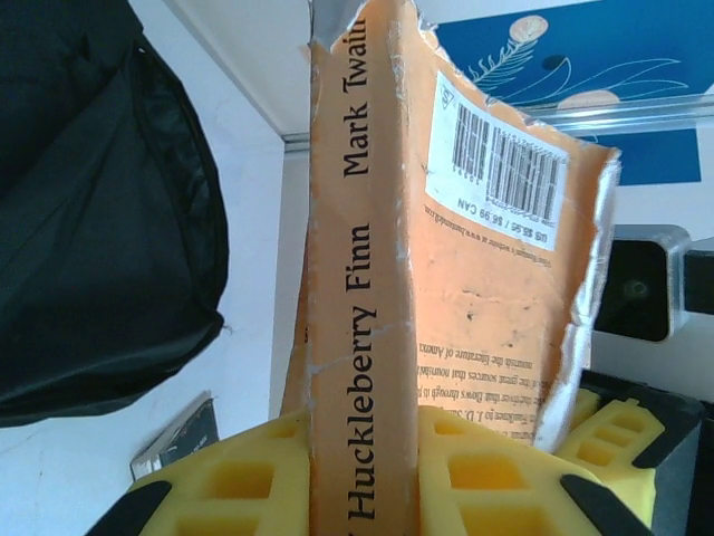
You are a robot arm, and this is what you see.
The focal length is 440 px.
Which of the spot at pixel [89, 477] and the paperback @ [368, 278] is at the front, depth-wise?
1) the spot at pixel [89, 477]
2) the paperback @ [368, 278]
2)

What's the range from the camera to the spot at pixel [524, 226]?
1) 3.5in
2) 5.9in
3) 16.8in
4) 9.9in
2)

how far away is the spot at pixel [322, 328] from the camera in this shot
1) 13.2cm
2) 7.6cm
2)

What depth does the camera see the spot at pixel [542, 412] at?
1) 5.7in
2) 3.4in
1)

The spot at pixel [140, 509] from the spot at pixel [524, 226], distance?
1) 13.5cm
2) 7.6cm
1)

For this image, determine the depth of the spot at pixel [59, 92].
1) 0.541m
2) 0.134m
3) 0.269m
3)

